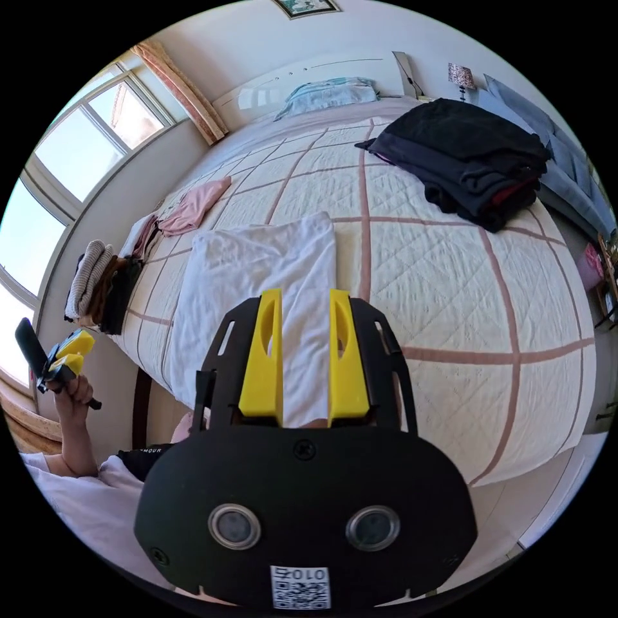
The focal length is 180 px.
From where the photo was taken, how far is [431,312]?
0.173m

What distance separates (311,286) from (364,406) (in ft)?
0.583

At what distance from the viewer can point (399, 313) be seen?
18.5 cm

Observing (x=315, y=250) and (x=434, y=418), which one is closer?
(x=434, y=418)

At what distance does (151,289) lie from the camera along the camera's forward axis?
41.7 cm

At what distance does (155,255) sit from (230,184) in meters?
0.382

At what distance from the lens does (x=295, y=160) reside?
0.419 metres

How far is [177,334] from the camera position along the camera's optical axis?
11.50 inches

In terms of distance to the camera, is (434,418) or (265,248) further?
(265,248)

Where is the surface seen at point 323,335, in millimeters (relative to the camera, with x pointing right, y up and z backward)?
(16, -21, -198)

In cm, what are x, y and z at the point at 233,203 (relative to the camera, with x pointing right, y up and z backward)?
(-20.6, 30.4, -41.4)

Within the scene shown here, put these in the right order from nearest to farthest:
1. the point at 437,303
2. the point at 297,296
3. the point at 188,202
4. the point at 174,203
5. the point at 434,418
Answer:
the point at 434,418, the point at 437,303, the point at 297,296, the point at 188,202, the point at 174,203

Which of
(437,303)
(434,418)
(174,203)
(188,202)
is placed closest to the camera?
(434,418)

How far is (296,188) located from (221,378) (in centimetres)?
41.3

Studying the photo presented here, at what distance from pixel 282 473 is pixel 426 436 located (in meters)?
0.174

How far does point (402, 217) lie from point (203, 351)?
1.249ft

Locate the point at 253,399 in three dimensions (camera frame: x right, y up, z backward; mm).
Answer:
(-21, -32, -63)

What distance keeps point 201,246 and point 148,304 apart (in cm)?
31.7

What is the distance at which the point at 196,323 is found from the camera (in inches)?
10.79

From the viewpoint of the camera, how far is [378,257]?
0.717ft

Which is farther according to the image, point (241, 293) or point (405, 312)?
point (241, 293)

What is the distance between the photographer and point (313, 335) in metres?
0.203

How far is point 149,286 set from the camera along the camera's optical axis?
0.431 meters
